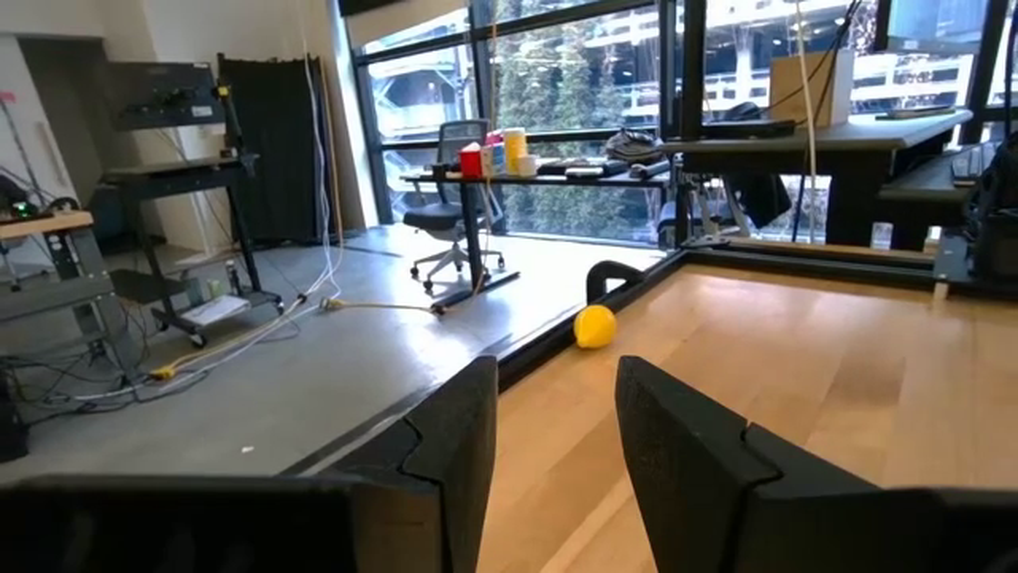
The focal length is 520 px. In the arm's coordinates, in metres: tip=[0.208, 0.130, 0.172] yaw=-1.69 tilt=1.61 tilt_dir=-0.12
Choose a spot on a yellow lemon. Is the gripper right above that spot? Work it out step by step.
Yellow lemon: at (595, 319)
Spot straight below the gripper: below the picture
Error right in the picture ~ 0.061 m
Error up in the picture ~ 0.392 m
Picture right, in the arm's axes = (cos(yaw), sin(yaw)) = (cos(-1.69), sin(-1.69)) = (-0.119, -0.993)
Picture up, in the arm's axes = (-sin(yaw), cos(yaw)) = (0.993, -0.119)
Move = error right * picture right + error up * picture up = 0.061 * (-0.119, -0.993) + 0.392 * (0.993, -0.119) = (0.382, -0.107) m
Target = tip + move = (0.208, 0.130) + (0.382, -0.107) = (0.590, 0.023) m
Distance to move = sqrt(0.382**2 + (-0.107)**2) = 0.397 m
Lined up (within 0.02 m)? 0.397 >= 0.02, so no
